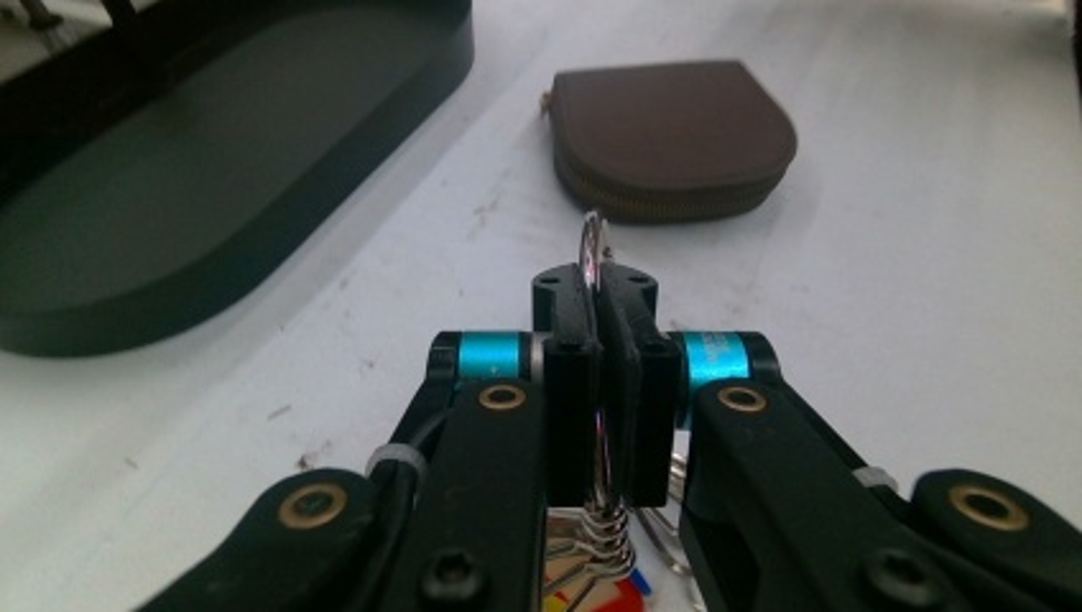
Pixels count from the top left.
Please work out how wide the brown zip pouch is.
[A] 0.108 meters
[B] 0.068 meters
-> A
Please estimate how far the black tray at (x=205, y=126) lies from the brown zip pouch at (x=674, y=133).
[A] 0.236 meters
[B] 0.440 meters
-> A
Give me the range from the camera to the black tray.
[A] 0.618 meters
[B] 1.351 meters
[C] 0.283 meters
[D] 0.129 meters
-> C
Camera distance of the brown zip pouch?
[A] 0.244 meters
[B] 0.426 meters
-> A
